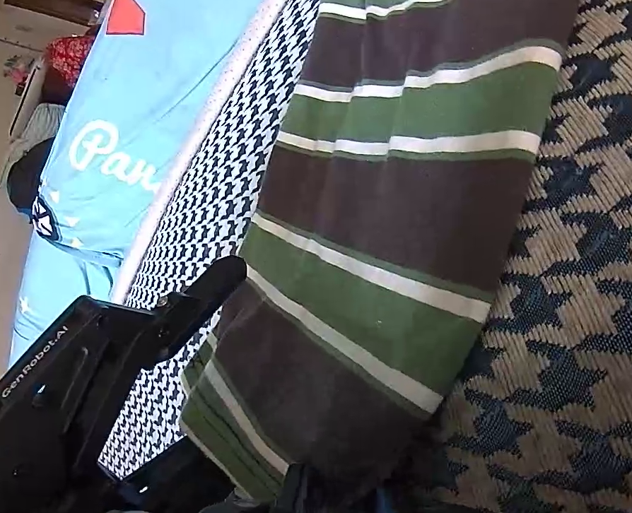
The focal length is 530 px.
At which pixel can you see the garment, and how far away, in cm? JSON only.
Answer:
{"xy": [405, 184], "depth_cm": 17.3}

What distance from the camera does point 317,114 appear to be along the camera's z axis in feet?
0.81

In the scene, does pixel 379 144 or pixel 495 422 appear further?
pixel 379 144

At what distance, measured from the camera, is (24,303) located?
0.81 meters

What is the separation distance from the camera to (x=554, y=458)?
0.11m

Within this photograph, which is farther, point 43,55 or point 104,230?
point 43,55

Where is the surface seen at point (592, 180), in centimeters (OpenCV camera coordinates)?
(6.9, -2.2, 12.0)

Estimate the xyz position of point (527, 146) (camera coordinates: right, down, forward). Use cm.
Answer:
(5.9, -3.3, 13.9)

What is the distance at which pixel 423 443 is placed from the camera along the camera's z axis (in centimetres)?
14.2

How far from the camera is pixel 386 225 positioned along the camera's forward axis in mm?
174

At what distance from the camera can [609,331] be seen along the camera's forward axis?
0.10 metres

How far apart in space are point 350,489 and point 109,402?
9.4cm

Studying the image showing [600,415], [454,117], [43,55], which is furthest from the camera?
[43,55]

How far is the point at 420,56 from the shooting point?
0.635 ft

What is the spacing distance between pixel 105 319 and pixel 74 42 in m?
2.08

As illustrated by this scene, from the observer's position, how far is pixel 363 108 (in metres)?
0.22

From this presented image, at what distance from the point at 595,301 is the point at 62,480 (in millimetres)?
177

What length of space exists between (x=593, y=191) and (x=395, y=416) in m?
0.08
